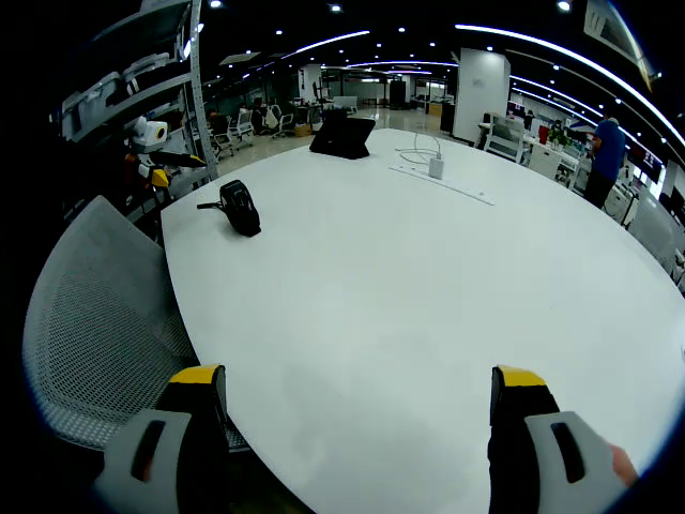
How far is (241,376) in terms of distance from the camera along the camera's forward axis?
7.44 inches

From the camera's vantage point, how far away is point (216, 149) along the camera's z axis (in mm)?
3786

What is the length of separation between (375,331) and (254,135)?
597.2 centimetres

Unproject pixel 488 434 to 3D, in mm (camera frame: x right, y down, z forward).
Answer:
(126, 158, 134)

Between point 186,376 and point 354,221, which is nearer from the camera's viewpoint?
point 186,376

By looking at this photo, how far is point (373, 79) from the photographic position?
5005 millimetres

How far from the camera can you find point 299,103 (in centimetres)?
454.3

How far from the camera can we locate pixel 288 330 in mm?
231

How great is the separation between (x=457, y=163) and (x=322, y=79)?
21.084 feet

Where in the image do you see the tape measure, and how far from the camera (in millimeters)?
(239, 207), 336 millimeters

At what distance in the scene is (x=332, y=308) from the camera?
0.25 meters

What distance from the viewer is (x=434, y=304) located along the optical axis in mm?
250

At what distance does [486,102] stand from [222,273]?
5942 millimetres

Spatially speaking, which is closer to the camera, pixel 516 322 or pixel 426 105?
pixel 516 322

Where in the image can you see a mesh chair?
[90, 320]

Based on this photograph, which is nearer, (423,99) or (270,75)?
(270,75)

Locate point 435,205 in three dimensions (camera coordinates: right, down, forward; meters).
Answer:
(0.169, -0.116, 0.425)

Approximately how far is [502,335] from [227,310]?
333mm

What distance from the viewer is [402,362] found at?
0.662ft
